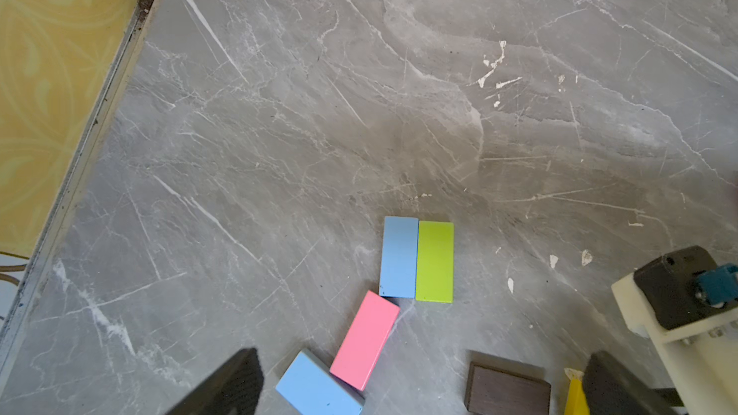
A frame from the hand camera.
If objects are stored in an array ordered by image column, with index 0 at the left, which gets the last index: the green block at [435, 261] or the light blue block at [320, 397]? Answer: The green block.
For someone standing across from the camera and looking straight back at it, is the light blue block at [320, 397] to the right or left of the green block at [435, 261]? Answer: Right.
